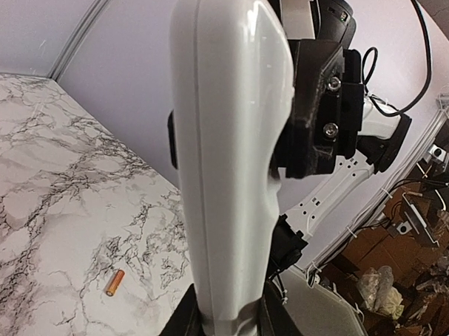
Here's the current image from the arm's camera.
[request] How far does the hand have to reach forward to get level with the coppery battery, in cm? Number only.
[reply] 11.2
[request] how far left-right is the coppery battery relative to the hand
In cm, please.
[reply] left: 13.7
